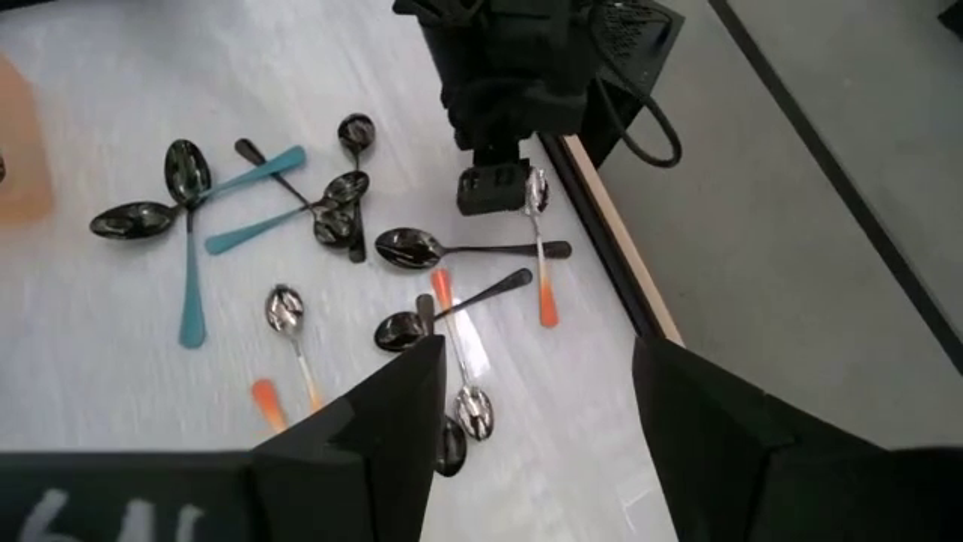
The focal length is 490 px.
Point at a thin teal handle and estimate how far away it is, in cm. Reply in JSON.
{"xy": [191, 316], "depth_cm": 45.7}
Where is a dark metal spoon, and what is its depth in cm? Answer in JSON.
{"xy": [410, 247], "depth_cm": 48.9}
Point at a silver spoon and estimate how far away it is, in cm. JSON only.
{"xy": [282, 306], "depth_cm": 46.7}
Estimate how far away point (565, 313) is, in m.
0.51
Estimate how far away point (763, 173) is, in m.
1.66
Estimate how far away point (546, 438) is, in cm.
47.2
